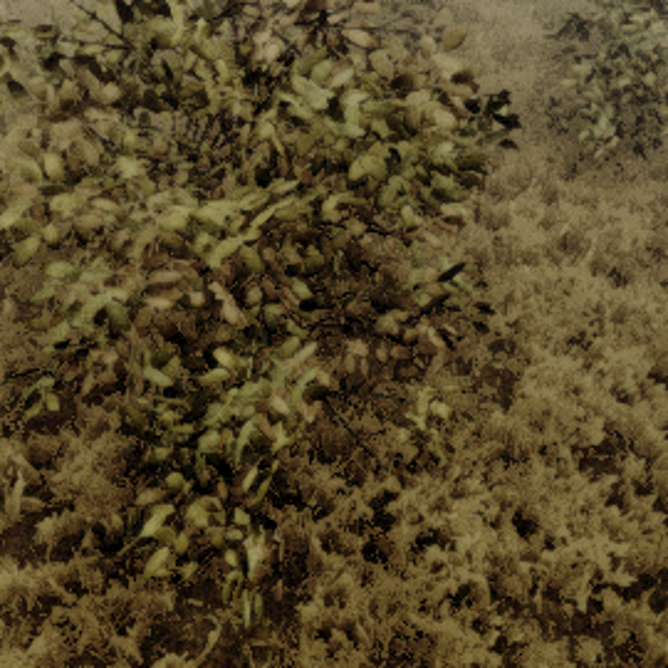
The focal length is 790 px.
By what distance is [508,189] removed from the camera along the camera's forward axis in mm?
8333

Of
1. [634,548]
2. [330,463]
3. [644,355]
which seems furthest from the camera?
[644,355]

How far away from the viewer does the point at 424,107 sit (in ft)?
12.1

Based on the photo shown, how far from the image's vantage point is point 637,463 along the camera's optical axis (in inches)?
252

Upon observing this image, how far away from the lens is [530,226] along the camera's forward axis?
755cm

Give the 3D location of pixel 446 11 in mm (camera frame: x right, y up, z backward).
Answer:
(1520, 4377, -10154)

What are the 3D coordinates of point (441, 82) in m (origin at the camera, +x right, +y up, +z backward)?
(0.56, 1.31, -3.97)

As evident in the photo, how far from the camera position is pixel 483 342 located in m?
6.99

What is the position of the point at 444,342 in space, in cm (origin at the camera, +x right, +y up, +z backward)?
(77, -1, -576)

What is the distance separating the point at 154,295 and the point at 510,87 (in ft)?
20.8

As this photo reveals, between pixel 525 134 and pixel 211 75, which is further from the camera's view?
pixel 525 134

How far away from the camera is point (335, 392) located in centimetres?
588

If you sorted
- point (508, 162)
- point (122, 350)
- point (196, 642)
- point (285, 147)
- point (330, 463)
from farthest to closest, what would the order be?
point (508, 162), point (330, 463), point (196, 642), point (122, 350), point (285, 147)

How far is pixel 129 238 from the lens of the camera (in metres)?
3.59

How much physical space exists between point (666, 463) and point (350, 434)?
244cm

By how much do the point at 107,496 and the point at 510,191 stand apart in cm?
515

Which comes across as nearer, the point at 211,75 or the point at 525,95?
the point at 211,75

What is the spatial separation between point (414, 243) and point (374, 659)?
2.62 meters

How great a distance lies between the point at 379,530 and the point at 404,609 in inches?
21.0

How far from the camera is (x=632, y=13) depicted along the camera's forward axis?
24.2ft

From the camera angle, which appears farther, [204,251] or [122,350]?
[122,350]

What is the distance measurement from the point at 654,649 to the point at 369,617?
1.77 meters

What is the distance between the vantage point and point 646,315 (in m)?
7.27
